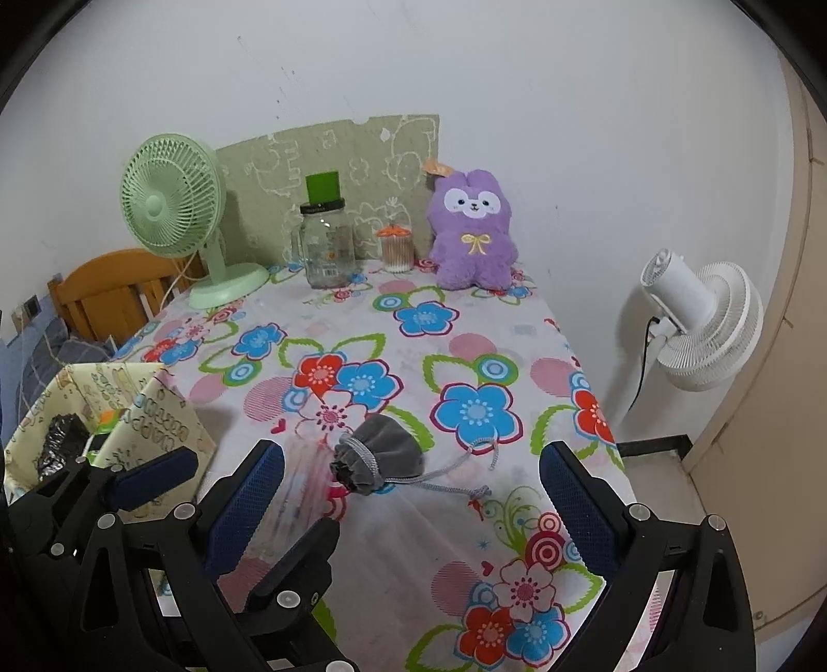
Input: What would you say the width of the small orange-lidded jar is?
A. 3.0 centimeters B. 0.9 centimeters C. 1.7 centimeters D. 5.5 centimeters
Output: D. 5.5 centimeters
